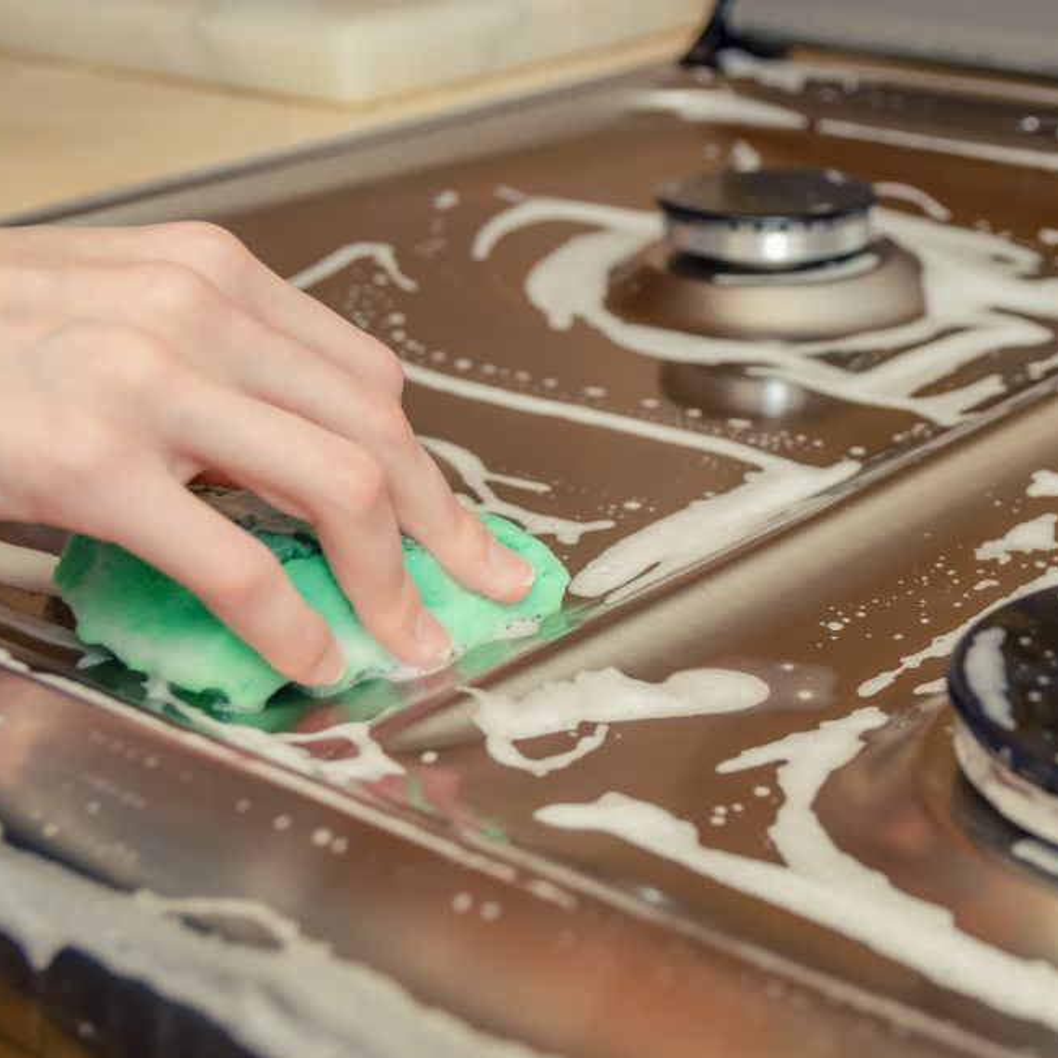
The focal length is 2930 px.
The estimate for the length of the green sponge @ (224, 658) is 9.9 centimetres.
